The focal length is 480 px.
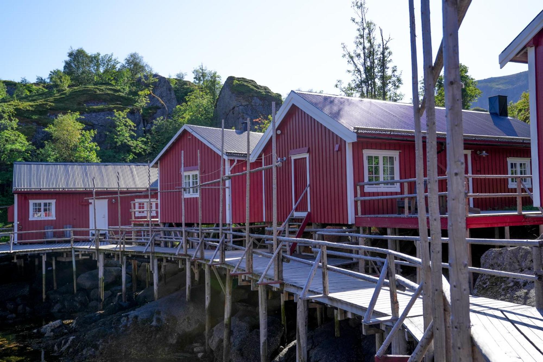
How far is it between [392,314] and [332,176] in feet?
26.2

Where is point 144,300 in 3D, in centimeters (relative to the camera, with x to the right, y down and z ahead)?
(-506, 474, 1927)

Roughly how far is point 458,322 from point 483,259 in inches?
253

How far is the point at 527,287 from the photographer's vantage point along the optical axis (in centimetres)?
837

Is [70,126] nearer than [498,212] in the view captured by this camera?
No

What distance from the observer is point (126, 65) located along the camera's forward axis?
7681 cm

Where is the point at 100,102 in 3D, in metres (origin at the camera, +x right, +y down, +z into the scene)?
(-18.54, -8.49, 52.59)

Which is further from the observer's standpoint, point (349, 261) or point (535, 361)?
point (349, 261)

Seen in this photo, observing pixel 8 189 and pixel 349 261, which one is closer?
pixel 349 261

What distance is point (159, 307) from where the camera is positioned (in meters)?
16.1

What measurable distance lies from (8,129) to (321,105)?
33731 mm

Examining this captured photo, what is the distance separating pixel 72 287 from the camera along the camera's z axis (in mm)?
24203

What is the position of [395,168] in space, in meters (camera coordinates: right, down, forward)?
(3.71, -0.36, 14.45)

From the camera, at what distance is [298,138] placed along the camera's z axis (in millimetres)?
15883

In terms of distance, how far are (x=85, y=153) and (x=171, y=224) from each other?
20390mm

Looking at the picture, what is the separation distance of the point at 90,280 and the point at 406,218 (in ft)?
58.4

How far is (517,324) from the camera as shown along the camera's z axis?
18.6ft

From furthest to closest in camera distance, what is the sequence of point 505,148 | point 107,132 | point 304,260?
1. point 107,132
2. point 505,148
3. point 304,260

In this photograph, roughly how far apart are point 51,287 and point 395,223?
19.8 meters

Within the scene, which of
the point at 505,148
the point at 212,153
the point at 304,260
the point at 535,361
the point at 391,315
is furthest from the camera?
the point at 212,153

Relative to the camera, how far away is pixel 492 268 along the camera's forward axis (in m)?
9.45

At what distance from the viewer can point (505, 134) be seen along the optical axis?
55.2 ft

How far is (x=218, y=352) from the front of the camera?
1375 centimetres
